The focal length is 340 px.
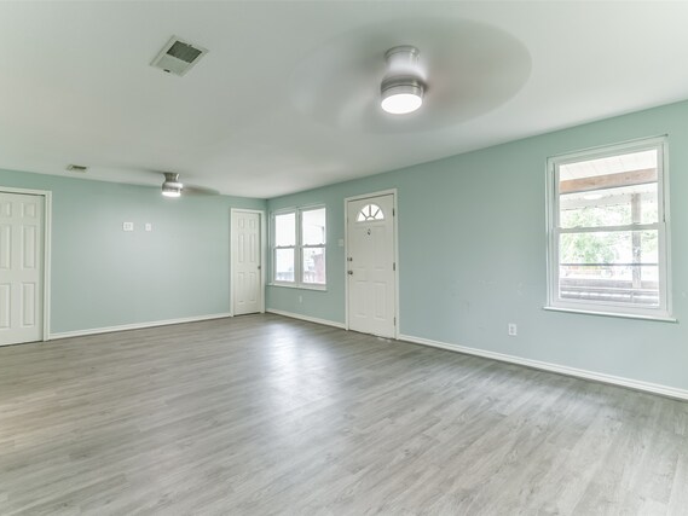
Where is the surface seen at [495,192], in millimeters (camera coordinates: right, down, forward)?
(1694, -735, 3923)

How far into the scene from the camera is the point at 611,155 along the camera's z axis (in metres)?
3.24

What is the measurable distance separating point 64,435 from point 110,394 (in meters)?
0.69

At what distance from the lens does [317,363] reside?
3.84 m

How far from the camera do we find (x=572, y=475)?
1.92m

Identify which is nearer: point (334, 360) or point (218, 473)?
point (218, 473)

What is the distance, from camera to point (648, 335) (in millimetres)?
3009

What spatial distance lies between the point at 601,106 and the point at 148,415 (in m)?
4.41

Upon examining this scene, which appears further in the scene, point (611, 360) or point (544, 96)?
point (611, 360)

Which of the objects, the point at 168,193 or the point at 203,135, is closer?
the point at 203,135

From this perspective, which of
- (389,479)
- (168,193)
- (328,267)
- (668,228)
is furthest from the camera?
(328,267)

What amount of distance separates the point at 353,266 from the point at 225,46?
3928 millimetres

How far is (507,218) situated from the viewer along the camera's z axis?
151 inches

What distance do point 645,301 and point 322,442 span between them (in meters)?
3.00

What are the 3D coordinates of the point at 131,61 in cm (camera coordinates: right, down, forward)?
(-131, -121, 207)

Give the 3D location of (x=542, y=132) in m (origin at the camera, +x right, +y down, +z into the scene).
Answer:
(1.98, -1.26, 3.51)

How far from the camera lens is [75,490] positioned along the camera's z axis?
173 cm

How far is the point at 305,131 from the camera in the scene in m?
3.35

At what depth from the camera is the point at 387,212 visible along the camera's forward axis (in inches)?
199

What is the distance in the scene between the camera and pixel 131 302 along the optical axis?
5529 mm

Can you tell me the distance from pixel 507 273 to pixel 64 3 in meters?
4.09

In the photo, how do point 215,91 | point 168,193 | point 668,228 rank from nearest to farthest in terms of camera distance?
point 215,91 < point 668,228 < point 168,193

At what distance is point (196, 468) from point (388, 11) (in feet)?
8.73
